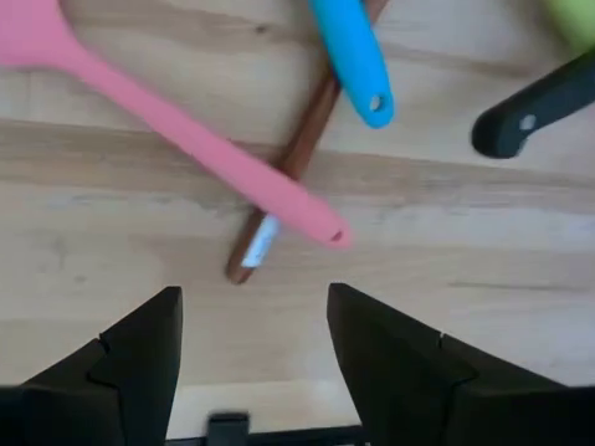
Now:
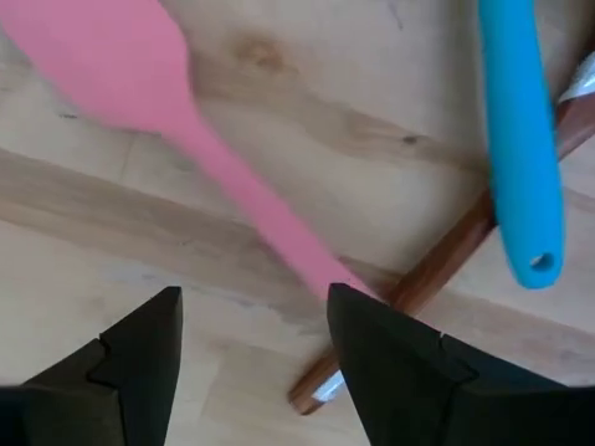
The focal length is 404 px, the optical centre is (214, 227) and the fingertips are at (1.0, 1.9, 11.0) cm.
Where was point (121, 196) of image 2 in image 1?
[32, 131]
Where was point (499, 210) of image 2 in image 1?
[341, 75]
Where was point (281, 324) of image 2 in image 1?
[200, 212]
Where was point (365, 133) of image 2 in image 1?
[222, 31]
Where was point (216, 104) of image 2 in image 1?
[88, 30]
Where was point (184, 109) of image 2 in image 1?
[65, 39]
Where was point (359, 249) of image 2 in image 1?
[246, 131]
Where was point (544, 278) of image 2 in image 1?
[383, 116]
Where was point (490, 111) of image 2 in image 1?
out of view
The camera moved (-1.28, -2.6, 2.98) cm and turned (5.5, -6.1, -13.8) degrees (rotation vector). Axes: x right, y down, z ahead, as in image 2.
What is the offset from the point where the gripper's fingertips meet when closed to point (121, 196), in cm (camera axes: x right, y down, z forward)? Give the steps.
Same point in image 1: (32, 131)
Lens distortion: small
With the camera's turn undone = (32, 131) rotated by (-5.5, 6.1, 13.8) degrees = (106, 141)
Parallax in y = 141 - 196 = -55 px
Pixels from centre = 141 - 227 = -86 px
Depth = (focal length * move down - pixels from centre * move ahead) / parallax = (404 * (-2.6) - (-86) * 2.98) / (-55) = (-1050.4 - (-256.28)) / (-55) = -794.12 / (-55) = 14.4 cm
Right of the camera = (x - centre x) * depth / focal length = (121 - 214) * 14.4 / 404 = -3.3 cm
Down from the camera = (y - centre y) * depth / focal length = (196 - 227) * 14.4 / 404 = -1.1 cm
Offset = (right, down, depth) - fingertips = (-3.3, -1.1, 14.4) - (1.0, 1.9, 11.0) = (-4.3, -3.0, 3.4) cm
Would the fingertips close on that exact spot? no
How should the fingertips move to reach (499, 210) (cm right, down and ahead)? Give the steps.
Same point in image 1: (341, 75)
Lens distortion: small
With the camera's turn undone = (341, 75) rotated by (-5.5, 6.1, 13.8) degrees = (415, 152)
Parallax in x = 415 - 499 = -84 px
Pixels from centre = 415 - 214 = 201 px
Depth = (focal length * move right - pixels from centre * move ahead) / parallax = (404 * (-1.28) - 201 * 2.98) / (-84) = (-517.12 - 598.98) / (-84) = -1116.1 / (-84) = 13.3 cm
Right of the camera = (x - centre x) * depth / focal length = (499 - 214) * 13.3 / 404 = 9.4 cm
Down from the camera = (y - centre y) * depth / focal length = (210 - 227) * 13.3 / 404 = -0.6 cm
Offset = (right, down, depth) - fingertips = (9.4, -0.6, 13.3) - (1.0, 1.9, 11.0) = (8.4, -2.5, 2.3) cm
Would the fingertips close on that exact spot? no
